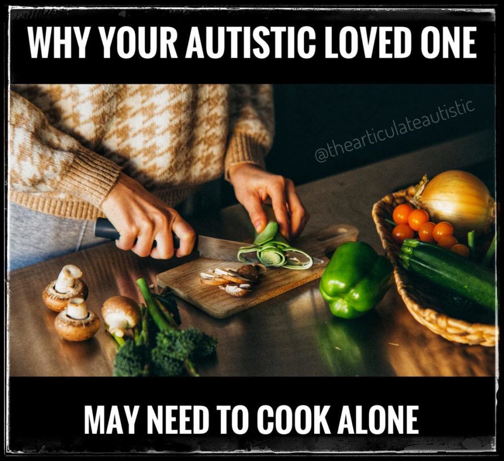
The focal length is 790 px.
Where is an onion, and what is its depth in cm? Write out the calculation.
Location: (457, 202)
Edge pixels: (420, 186), (494, 217)
Apparent size = √((494 − 420)² + (217 − 186)²) = 80 px
True size ≈ 11.0 cm
Distance = focal length × true size / apparent size = 790 × 11.0 / 80 = 108.6 cm
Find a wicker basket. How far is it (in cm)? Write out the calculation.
Location: (413, 294)
Edge pixels: (374, 205), (463, 343)
Apparent size = √((463 − 374)² + (343 − 205)²) = 164 px
True size ≈ 20.0 cm
Distance = focal length × true size / apparent size = 790 × 20.0 / 164 = 96.3 cm
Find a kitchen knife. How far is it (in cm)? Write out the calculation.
Location: (201, 242)
Edge pixels: (94, 230), (322, 262)
Apparent size = √((322 − 94)² + (262 − 230)²) = 230 px
True size ≈ 32.3 cm
Distance = focal length × true size / apparent size = 790 × 32.3 / 230 = 110.9 cm
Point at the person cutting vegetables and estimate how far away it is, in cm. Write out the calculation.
Location: (135, 163)
Edge pixels: (10, 175), (270, 147)
Apparent size = √((270 − 10)² + (175 − 147)²) = 262 px
True size ≈ 35.6 cm
Distance = focal length × true size / apparent size = 790 × 35.6 / 262 = 107.3 cm
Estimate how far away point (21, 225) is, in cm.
109.5
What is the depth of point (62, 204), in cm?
109.0
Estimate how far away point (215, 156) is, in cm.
116.4
